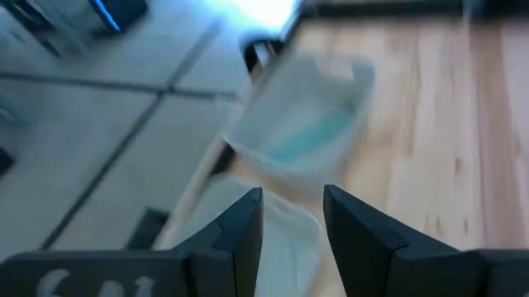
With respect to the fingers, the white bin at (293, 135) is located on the right.
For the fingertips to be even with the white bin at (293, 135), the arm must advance 291 millimetres.
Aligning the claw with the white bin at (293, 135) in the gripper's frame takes 27 millimetres to the right and 60 millimetres down.
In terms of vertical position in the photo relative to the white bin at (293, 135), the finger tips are further down.
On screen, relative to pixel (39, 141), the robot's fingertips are lower.
